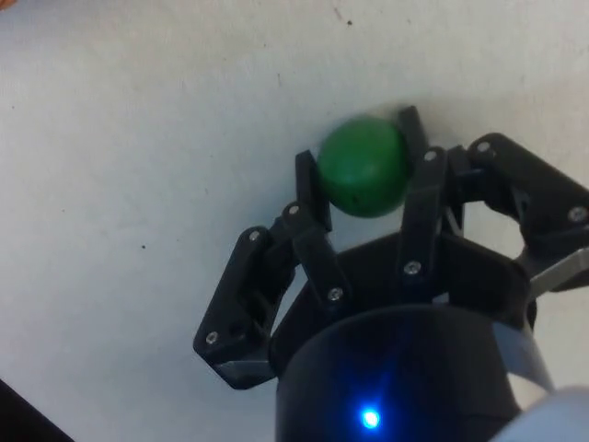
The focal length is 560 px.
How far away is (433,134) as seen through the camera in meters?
0.259

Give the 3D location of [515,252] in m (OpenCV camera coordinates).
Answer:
(0.116, 0.012, 0.297)

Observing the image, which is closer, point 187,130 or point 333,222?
point 187,130

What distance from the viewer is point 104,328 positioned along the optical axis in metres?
0.377

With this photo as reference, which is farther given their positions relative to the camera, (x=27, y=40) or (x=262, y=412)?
(x=262, y=412)

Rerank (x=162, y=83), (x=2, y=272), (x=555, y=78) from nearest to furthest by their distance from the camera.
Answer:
(x=555, y=78) → (x=162, y=83) → (x=2, y=272)

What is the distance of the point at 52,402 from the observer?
1.458 ft

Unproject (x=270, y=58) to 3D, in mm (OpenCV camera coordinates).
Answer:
(-11, -75, 244)

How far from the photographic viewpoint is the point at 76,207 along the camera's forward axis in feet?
1.017

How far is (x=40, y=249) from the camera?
334 mm

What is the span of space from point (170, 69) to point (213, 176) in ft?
0.191

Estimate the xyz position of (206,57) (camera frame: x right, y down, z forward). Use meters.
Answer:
(-0.039, -0.076, 0.247)

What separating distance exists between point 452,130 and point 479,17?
5.0 cm

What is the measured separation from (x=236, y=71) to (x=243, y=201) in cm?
7.2

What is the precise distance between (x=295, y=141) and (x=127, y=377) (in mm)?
240

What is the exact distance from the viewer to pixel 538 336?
0.338 meters

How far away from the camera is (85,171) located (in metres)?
0.294

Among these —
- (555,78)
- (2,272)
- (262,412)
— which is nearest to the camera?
(555,78)

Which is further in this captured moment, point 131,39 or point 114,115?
point 114,115

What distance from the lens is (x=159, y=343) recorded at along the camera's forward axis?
38.1 cm

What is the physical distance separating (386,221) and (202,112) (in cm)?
10.8

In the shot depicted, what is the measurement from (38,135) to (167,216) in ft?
0.245

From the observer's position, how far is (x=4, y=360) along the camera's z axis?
1.355ft
